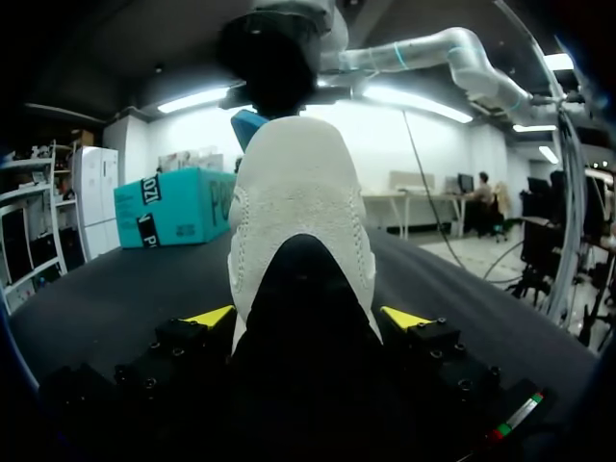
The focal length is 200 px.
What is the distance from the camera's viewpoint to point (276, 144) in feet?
0.32

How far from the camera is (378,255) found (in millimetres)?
263

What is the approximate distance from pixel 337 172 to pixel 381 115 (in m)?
3.74

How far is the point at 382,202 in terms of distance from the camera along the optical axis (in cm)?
319.9

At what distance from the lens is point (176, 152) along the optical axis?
2697mm

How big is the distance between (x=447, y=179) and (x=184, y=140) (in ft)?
16.16

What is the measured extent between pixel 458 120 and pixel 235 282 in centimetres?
508.9

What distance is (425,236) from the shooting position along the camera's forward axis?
3148 millimetres

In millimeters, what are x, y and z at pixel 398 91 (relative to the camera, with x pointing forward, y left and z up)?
(2426, -1450, 2318)

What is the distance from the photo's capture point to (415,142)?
10.137 feet

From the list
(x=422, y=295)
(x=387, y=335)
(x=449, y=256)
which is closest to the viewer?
(x=387, y=335)

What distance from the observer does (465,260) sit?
203.9 centimetres

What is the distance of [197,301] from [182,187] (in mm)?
282

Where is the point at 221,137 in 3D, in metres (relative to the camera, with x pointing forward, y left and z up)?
(2.755, 1.383, 1.574)

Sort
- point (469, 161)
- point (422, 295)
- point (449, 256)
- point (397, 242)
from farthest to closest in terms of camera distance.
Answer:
point (469, 161) > point (449, 256) > point (397, 242) > point (422, 295)

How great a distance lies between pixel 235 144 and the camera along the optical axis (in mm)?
2802

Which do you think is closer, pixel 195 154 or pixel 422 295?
pixel 422 295

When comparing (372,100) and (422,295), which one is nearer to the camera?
(422,295)

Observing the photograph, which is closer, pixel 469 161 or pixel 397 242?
pixel 397 242

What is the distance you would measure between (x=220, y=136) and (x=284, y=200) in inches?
133.41

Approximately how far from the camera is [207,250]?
33.2cm

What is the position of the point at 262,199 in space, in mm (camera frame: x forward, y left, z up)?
(92, 22, 17)

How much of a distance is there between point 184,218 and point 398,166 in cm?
352.6
